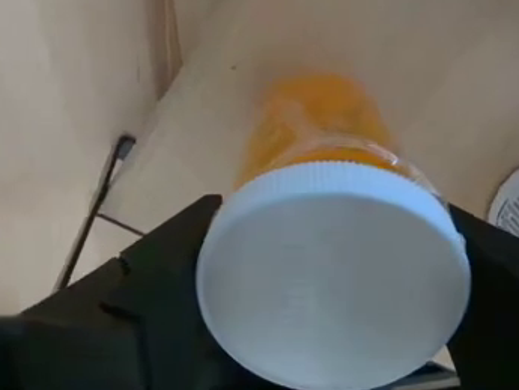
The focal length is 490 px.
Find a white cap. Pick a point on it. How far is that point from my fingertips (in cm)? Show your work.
Where the fingertips would meet: pixel (324, 213), depth ≈ 10.9 cm
White cap: pixel (333, 261), depth ≈ 7.3 cm
Forward = object depth - fingertip depth = 7.3 - 10.9 = -3.6 cm
Right of the fingertips ≈ -0.2 cm
Down from the fingertips ≈ 0.1 cm
Total distance = sqrt(forward^2 + right^2 + down^2) = sqrt((-3.6)^2 + (-0.2)^2 + 0.1^2) = 3.6 cm
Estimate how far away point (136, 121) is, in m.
0.195
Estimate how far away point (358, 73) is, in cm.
14.9
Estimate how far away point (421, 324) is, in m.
0.078
